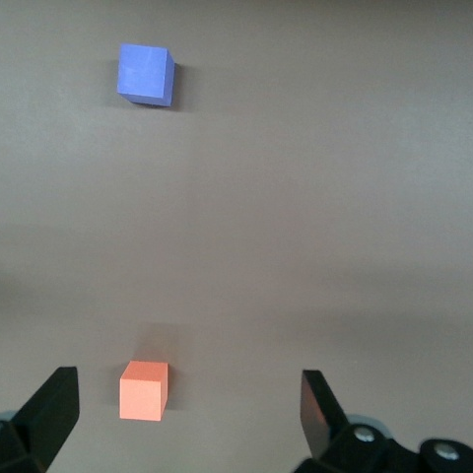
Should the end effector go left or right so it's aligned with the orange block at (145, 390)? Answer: Left, no doubt.
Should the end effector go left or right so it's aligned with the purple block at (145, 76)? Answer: Left, no doubt.
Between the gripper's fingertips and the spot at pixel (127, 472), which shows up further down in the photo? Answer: In the photo, the spot at pixel (127, 472) appears further down.
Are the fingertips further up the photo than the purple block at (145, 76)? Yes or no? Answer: No.
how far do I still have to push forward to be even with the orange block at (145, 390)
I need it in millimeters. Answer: Looks like 365 mm.
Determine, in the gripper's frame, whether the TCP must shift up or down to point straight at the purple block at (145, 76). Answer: Go up.
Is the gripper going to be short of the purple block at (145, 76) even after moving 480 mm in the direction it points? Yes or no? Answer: no
